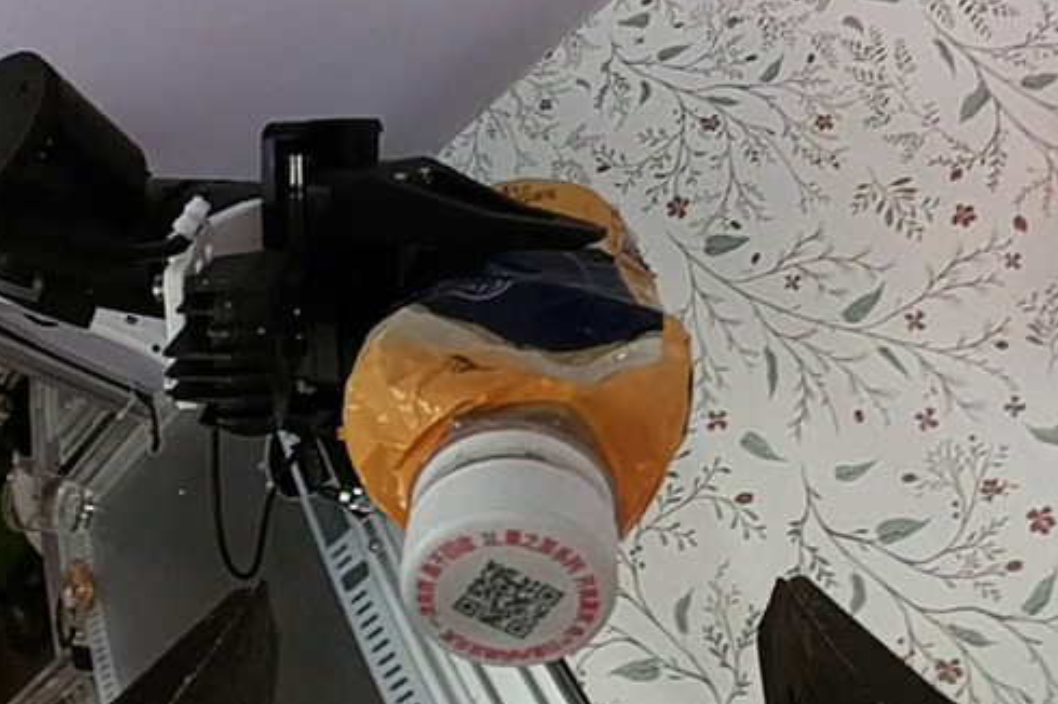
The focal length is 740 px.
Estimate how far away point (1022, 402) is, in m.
0.346
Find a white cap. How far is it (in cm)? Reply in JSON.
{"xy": [510, 556], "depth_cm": 8.7}
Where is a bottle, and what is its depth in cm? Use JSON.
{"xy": [519, 402], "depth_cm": 11.3}
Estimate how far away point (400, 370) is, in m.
0.122
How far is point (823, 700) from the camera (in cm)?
7.2
